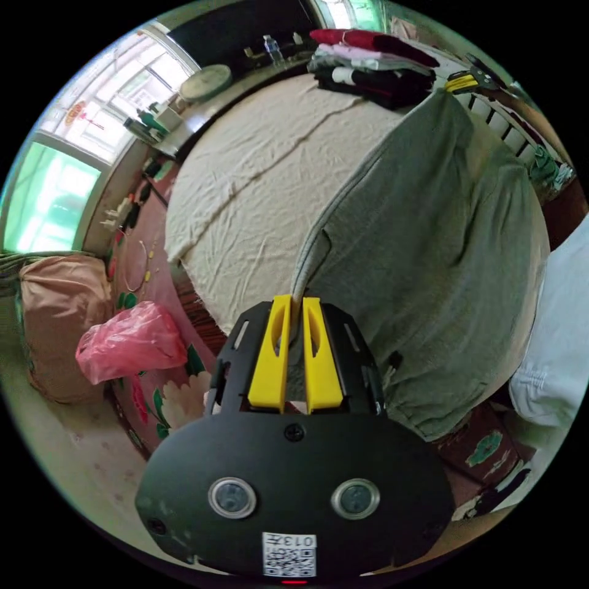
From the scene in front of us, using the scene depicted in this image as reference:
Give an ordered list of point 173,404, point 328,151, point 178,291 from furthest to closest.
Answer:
point 173,404, point 178,291, point 328,151

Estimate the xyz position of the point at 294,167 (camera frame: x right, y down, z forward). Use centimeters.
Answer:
(-0.7, -29.2, 31.8)

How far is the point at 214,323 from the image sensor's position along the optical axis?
0.344m

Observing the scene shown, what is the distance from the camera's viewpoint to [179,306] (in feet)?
1.600

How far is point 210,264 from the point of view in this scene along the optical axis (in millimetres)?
356

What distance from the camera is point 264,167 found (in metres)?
0.337

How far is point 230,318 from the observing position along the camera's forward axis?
333 mm

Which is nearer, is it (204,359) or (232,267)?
(232,267)

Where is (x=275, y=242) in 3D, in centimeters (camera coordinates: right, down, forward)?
(-4.4, -11.0, 31.8)

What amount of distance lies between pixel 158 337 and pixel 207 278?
0.877 feet

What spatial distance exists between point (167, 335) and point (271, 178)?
519 mm

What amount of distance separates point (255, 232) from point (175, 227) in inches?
11.56

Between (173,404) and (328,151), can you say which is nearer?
(328,151)

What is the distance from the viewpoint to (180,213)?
0.405 metres

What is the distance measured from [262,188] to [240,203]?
0.194 feet

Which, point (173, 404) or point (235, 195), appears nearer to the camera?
point (235, 195)

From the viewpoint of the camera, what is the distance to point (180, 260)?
38.6 cm

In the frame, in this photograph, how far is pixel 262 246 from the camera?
32.4cm

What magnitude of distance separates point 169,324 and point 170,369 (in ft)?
0.663

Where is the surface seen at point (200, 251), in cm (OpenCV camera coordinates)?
(-23.5, -11.5, 36.8)

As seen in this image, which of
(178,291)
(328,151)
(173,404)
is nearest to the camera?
(328,151)

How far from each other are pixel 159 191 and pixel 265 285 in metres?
0.865

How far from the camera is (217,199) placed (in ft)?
1.199
